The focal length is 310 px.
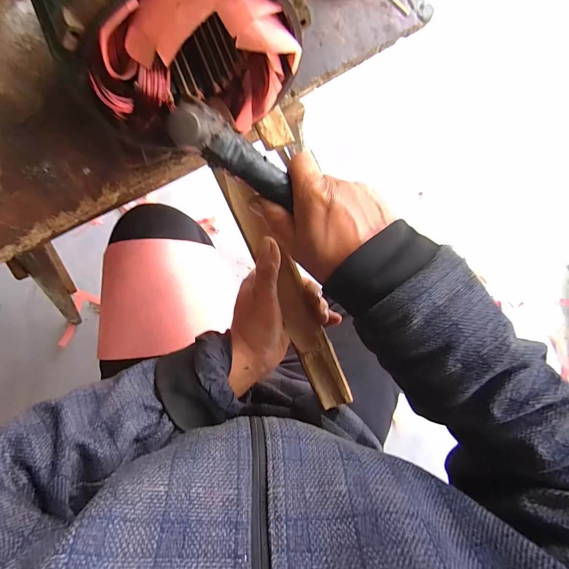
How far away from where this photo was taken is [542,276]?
682 mm

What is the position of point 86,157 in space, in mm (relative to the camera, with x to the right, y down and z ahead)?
(-202, -130, 315)

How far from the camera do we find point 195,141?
0.686 ft

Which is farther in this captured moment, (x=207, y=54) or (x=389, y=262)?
(x=207, y=54)

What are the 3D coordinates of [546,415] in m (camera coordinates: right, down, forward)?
(0.186, 0.093, 0.219)

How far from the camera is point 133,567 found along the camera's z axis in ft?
0.51

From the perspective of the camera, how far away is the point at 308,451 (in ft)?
0.71

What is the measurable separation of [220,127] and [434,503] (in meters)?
0.31

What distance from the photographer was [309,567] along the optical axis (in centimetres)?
17.2

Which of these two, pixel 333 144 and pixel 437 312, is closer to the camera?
pixel 437 312

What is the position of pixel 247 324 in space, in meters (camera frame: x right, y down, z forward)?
(-0.037, 0.041, 0.312)

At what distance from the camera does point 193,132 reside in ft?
0.67

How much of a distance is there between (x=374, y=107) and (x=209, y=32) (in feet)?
2.98

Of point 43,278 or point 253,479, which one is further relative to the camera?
point 43,278

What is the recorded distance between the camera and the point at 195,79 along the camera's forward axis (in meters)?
0.29

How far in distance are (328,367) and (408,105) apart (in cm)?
96.5

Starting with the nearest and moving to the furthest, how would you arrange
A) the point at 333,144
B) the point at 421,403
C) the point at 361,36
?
1. the point at 421,403
2. the point at 361,36
3. the point at 333,144

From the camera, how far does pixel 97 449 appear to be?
0.767ft

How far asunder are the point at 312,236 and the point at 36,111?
317mm

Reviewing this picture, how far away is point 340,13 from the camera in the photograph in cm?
36.5

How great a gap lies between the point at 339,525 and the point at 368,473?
0.119ft

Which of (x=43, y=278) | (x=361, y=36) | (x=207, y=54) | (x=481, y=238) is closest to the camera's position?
(x=207, y=54)

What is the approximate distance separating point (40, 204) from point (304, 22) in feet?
0.97
